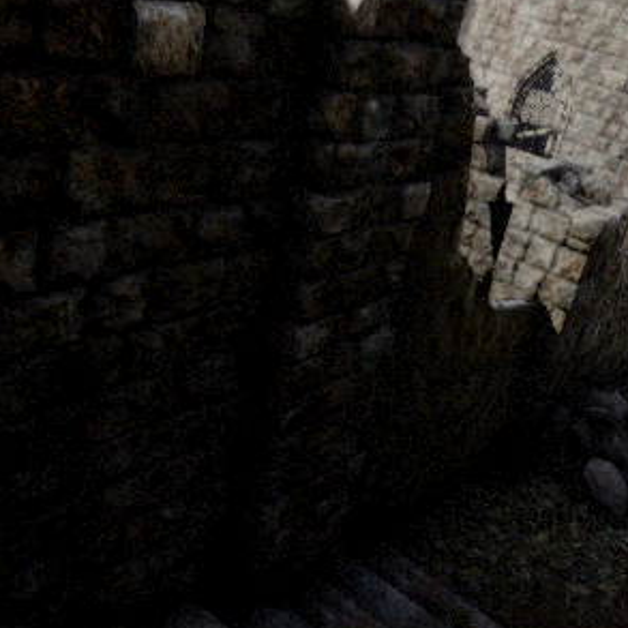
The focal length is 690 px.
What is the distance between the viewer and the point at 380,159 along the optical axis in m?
5.27

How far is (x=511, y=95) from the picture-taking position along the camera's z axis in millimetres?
19870

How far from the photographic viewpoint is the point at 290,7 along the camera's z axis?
14.4 ft

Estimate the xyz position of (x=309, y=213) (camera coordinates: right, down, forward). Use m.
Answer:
(0.00, -0.75, 5.04)

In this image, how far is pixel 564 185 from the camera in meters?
9.73

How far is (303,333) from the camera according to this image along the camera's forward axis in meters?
5.42

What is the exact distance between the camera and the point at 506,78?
19.9 metres

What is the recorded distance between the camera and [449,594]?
822cm

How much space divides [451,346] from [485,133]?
4031mm

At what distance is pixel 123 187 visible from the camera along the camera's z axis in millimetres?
4216

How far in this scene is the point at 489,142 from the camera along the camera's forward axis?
10556 millimetres

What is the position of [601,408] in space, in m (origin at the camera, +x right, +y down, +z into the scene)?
(5.23, 1.69, 11.82)

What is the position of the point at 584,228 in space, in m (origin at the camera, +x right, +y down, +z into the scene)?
(3.81, -1.22, 9.14)

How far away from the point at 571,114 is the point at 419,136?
15288mm

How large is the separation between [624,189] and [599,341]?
7100mm

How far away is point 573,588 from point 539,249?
4.68 meters
